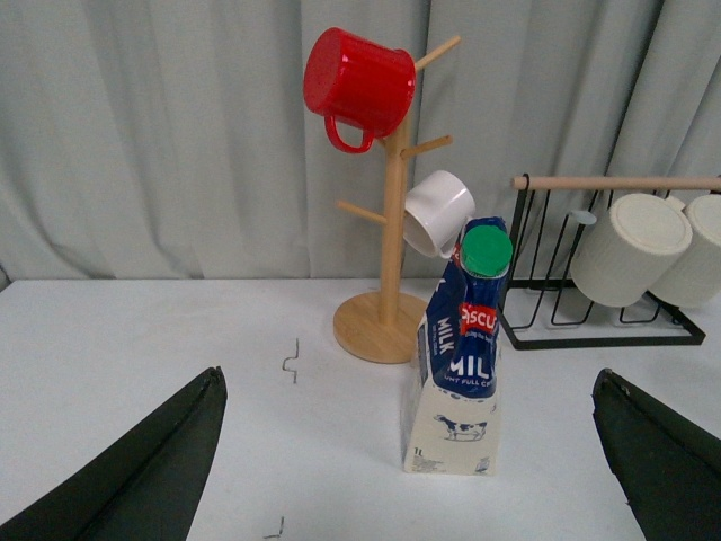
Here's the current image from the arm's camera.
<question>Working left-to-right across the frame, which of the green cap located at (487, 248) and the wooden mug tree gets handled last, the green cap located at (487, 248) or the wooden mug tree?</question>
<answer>the green cap</answer>
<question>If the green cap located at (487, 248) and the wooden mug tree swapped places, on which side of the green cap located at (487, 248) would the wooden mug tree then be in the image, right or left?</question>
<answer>right</answer>
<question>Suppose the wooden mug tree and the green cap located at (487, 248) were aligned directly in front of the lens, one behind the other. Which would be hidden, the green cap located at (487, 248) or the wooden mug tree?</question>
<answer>the wooden mug tree</answer>
